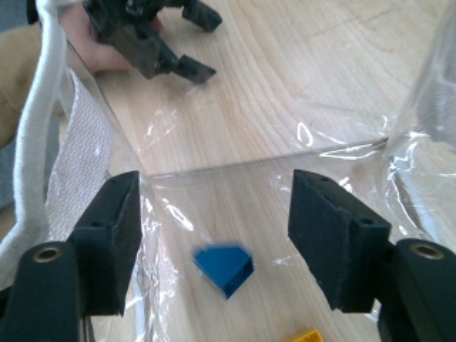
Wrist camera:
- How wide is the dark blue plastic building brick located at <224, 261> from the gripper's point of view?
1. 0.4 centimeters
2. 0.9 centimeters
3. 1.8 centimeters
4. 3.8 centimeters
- 4
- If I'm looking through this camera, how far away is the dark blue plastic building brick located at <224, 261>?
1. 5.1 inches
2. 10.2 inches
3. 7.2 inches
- 2
